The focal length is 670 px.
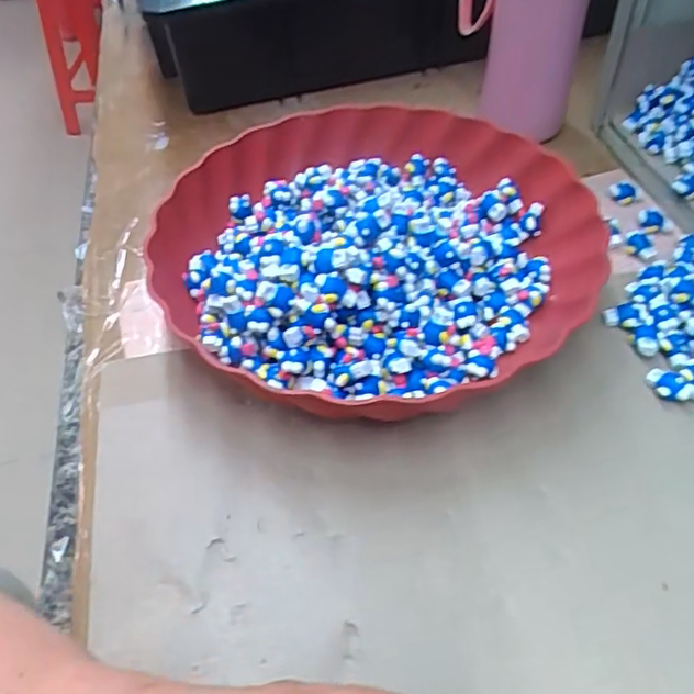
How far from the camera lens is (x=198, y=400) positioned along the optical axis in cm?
34.5

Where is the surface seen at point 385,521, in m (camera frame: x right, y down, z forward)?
(0.017, 0.078, 0.299)

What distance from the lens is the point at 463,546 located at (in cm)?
28.9

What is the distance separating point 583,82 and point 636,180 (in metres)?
0.089

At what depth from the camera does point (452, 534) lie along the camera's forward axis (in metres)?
0.294

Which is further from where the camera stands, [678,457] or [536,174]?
[536,174]

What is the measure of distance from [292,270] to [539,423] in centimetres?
14.6

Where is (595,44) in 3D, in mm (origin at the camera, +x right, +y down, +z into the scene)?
(177, -215, 473)

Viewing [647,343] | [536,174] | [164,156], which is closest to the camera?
[647,343]

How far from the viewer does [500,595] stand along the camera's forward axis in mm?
275

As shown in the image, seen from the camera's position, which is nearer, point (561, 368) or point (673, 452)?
point (673, 452)

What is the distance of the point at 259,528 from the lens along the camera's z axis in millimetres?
297

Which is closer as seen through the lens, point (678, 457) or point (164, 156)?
point (678, 457)

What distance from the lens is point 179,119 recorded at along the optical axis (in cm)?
55.3

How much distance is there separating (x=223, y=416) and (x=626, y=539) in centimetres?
19.6

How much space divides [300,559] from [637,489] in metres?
0.157

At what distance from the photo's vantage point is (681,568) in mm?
280

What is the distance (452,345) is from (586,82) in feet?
0.903

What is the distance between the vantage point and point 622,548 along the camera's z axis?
0.287m

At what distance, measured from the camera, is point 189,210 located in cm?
46.4

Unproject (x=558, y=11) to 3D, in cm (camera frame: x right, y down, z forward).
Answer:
(14.3, -22.7, 45.1)

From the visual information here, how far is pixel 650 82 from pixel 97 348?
1.379 feet

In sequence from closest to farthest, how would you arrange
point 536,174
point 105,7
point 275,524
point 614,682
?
point 614,682 → point 275,524 → point 536,174 → point 105,7
